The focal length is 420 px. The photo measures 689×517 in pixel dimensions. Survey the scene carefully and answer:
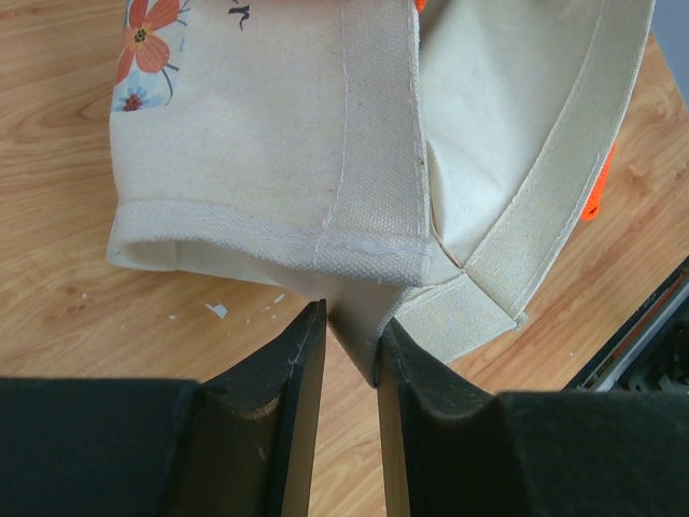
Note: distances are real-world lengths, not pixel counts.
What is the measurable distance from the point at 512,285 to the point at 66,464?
0.676 feet

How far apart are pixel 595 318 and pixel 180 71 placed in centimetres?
42.8

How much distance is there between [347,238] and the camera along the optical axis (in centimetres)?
11.0

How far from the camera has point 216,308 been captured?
0.28m

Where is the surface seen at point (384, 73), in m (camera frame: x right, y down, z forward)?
(0.009, -0.052, 0.116)

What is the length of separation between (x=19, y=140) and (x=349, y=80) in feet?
0.75

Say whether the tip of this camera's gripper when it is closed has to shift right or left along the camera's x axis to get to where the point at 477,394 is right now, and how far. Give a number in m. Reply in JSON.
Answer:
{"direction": "right", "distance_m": 0.024}

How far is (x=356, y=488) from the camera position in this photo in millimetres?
299

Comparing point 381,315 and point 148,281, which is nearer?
point 381,315

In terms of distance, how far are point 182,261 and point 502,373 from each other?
0.903 feet

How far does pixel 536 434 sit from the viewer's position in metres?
0.03

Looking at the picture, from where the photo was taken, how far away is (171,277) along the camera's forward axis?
0.27 m

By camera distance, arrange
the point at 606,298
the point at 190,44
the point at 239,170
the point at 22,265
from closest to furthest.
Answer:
the point at 239,170
the point at 190,44
the point at 22,265
the point at 606,298

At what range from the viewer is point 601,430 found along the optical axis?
3.2 centimetres

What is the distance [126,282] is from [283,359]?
205 millimetres

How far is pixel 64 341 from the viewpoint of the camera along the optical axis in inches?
9.45

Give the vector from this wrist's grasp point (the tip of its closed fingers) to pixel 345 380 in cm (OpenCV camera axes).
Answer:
(-0.4, 6.7, 15.6)

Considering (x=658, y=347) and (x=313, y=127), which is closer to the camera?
(x=313, y=127)

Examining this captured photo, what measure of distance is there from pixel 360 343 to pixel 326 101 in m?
0.07

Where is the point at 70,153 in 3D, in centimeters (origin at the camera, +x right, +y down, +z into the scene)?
(-17.1, -6.6, 25.3)

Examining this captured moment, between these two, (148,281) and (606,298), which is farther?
(606,298)

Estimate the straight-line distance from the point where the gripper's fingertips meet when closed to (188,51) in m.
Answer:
0.11

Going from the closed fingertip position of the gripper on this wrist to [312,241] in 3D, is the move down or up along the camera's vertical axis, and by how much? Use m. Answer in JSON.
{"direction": "up", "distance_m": 0.024}

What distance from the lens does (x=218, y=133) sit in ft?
0.45

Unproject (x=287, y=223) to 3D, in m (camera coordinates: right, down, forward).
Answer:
(-0.018, -0.011, 0.119)

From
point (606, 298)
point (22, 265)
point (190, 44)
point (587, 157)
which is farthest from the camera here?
point (606, 298)

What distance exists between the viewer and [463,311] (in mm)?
205
